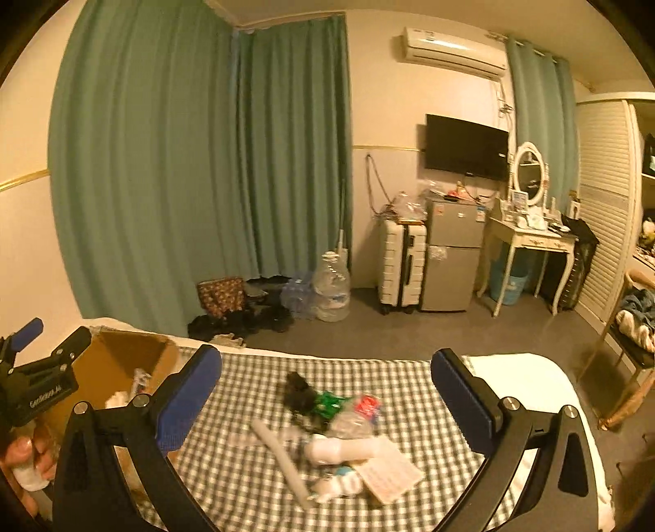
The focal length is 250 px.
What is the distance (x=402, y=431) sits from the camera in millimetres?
350

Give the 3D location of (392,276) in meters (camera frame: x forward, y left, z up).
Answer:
(1.619, -0.426, -0.013)

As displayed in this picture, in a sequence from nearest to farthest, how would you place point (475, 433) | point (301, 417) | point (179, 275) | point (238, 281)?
point (475, 433) < point (301, 417) < point (179, 275) < point (238, 281)

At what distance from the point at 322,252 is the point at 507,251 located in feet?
4.92

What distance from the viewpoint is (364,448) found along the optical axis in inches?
10.95

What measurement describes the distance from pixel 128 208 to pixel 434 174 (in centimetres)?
192.4

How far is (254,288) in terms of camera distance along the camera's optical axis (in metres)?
1.88

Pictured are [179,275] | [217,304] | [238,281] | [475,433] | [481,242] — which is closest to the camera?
[475,433]

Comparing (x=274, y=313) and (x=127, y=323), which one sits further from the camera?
(x=274, y=313)

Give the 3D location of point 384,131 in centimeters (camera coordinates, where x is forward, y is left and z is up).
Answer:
(161.5, -41.7, 105.9)

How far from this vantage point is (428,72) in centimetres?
134.4

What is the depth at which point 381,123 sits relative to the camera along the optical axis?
159.5 centimetres

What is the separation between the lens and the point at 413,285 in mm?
1632

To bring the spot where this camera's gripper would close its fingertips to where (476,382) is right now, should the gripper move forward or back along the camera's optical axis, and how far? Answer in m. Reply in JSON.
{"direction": "back", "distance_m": 0.054}

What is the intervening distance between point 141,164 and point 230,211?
97.6 centimetres

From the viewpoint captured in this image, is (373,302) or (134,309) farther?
(373,302)

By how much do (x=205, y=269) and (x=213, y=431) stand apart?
1425mm

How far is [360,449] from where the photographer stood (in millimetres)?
279

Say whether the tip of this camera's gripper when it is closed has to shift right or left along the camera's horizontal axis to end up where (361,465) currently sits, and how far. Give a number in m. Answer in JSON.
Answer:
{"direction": "right", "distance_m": 0.046}

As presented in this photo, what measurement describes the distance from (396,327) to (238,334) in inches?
39.61

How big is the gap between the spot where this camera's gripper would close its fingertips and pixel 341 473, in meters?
0.27

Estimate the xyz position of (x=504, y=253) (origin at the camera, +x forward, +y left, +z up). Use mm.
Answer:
(1593, -1365, 167)

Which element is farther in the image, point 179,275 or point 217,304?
point 217,304

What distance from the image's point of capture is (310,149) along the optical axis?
177.6cm

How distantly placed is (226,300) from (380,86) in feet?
6.35

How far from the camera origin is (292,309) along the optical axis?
5.533ft

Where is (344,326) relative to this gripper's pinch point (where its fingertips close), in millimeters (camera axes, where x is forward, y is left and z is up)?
(1490, -111, -301)
